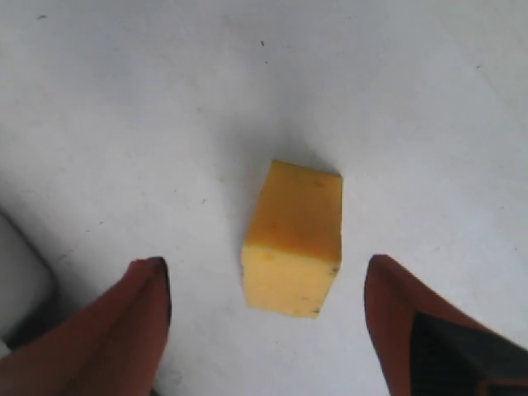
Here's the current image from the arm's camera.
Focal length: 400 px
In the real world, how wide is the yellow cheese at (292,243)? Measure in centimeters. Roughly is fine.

3 cm.

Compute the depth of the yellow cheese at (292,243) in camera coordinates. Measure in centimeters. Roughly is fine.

13 cm.

